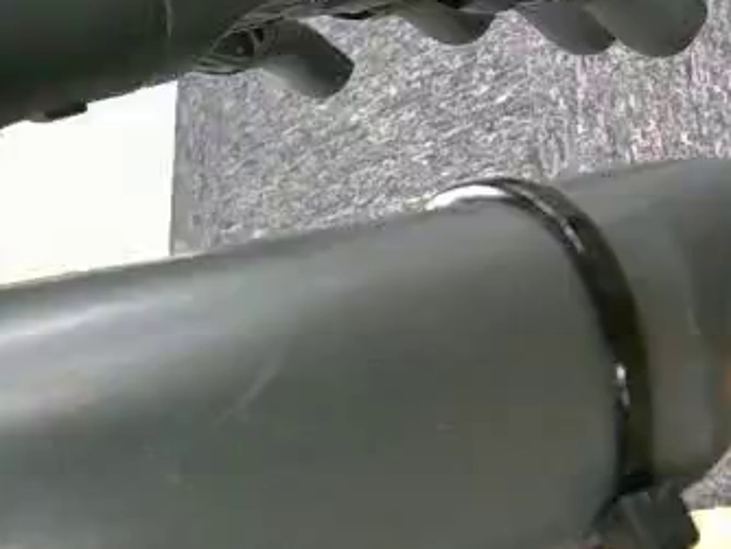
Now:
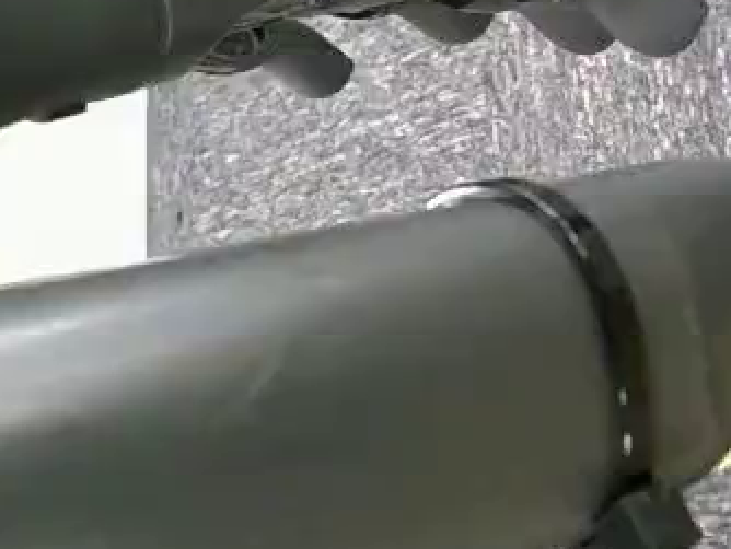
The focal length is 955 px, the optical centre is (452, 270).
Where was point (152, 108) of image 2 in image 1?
[178, 180]
